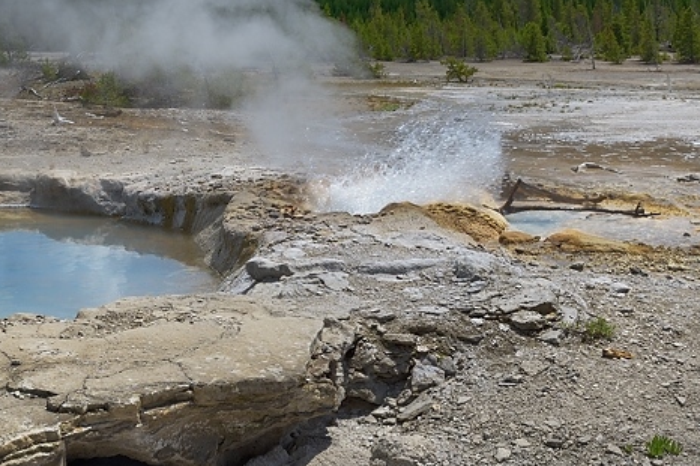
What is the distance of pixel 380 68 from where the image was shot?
41.8 m

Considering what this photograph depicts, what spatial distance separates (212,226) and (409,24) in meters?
56.0

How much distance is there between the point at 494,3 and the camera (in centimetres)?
6805

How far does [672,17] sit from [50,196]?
57595mm

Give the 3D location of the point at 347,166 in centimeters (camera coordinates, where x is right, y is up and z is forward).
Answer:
(-5, 119, 1501)

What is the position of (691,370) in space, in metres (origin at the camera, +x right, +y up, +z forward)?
(2.44, -0.97, 6.55)

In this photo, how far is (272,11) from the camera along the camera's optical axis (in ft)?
77.2

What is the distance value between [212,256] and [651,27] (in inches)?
1824

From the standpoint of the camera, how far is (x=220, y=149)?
1720 centimetres

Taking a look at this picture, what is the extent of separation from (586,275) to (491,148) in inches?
434

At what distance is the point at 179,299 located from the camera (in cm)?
761

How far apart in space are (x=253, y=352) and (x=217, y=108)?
1986 centimetres

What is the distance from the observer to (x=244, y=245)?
33.3 feet

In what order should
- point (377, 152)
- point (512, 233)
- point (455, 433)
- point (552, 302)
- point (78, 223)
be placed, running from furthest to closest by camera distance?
point (377, 152)
point (78, 223)
point (512, 233)
point (552, 302)
point (455, 433)

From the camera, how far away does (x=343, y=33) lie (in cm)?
3714

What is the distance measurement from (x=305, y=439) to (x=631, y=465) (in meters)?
2.14

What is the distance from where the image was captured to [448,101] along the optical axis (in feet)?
104

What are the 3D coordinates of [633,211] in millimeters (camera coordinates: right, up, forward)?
(3471, 297, 10990)

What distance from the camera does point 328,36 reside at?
2850cm

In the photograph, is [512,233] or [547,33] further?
[547,33]

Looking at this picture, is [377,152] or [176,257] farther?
[377,152]

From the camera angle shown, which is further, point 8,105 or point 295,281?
point 8,105

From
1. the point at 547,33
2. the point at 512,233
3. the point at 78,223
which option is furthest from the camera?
the point at 547,33
